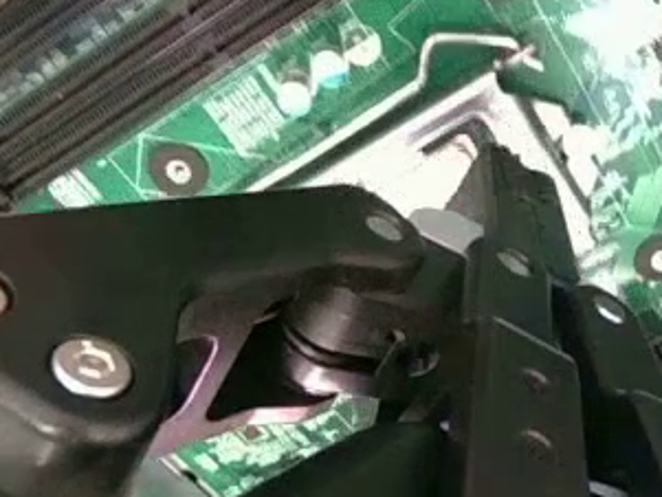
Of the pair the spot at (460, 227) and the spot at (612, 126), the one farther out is the spot at (612, 126).
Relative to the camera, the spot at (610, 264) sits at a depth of 7.5 inches.
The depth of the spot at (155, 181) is 7.3 inches.
